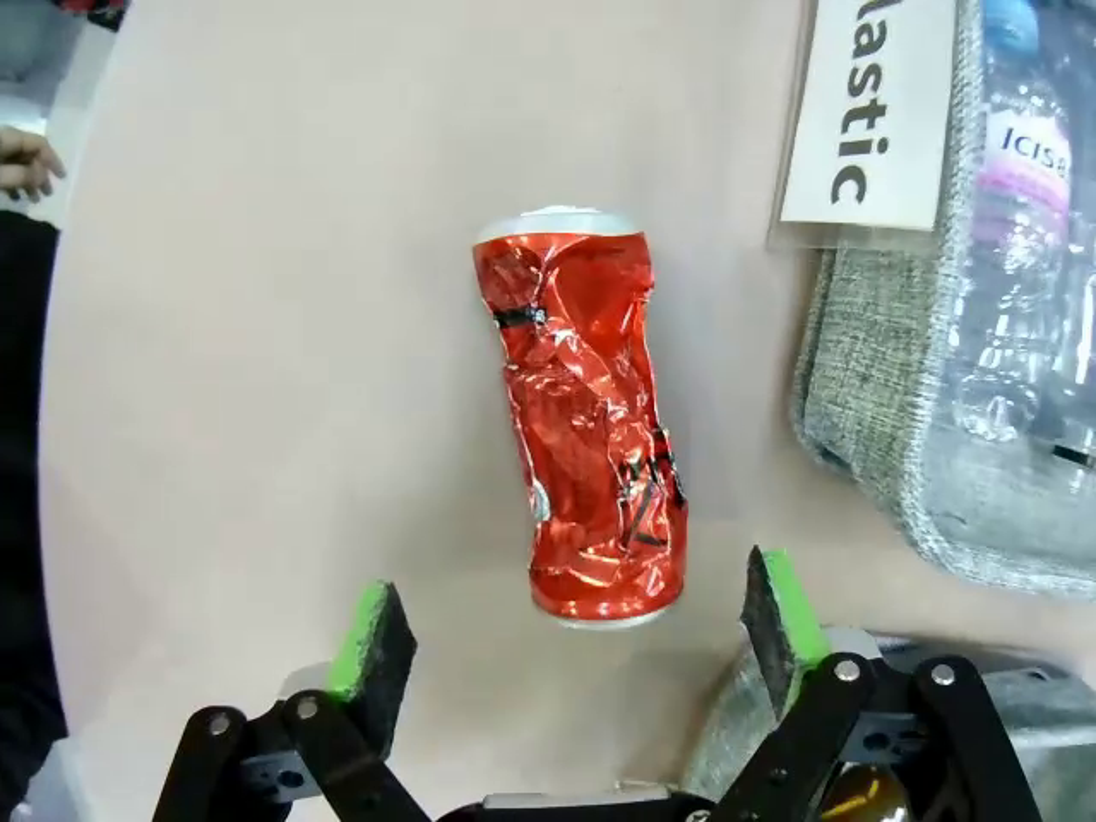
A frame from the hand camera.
Question: Not the length, the width: how wide is the red can?
Answer: 4.3 cm

Question: What length does the red can have?
Answer: 12.2 cm

